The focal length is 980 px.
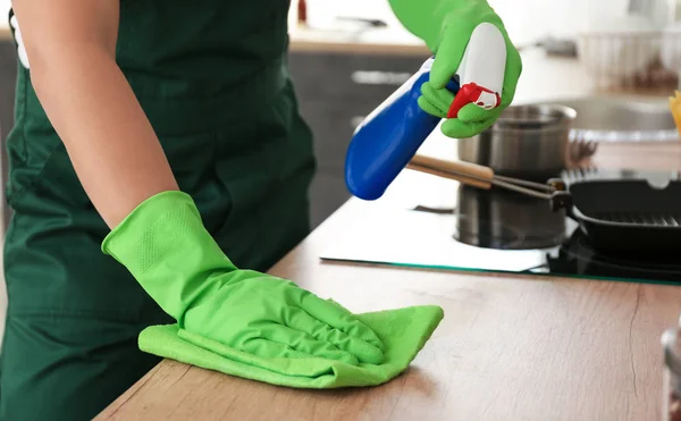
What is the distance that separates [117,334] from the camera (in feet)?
4.20

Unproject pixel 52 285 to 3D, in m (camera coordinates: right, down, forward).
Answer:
(-0.37, 0.10, 1.26)

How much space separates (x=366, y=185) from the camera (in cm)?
113

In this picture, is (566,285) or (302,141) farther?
(302,141)

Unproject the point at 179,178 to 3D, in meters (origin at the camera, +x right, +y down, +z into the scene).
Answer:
(-0.22, -0.04, 1.35)

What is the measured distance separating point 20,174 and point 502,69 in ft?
2.30

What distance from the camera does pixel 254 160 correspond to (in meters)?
1.45

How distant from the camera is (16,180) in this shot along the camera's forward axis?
4.44ft

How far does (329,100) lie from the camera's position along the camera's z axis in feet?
10.7

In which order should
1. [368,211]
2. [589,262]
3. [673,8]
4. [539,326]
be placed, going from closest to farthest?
[539,326] → [589,262] → [368,211] → [673,8]

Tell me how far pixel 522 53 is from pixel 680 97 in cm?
180

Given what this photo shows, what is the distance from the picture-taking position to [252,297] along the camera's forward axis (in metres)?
0.91

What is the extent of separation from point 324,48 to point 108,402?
81.9 inches

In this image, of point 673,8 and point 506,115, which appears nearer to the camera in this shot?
point 506,115

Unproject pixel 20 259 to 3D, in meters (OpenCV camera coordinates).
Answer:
(-0.43, 0.07, 1.32)

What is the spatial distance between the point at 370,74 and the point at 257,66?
1770 mm

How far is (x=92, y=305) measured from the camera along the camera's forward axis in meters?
1.26

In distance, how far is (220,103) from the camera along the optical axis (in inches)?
54.8

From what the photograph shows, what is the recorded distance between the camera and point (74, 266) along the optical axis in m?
1.27

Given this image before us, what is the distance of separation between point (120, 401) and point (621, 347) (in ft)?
1.52

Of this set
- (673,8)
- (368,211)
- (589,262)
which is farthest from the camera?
(673,8)

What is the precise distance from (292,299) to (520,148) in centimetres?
63

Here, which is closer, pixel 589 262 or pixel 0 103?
pixel 589 262
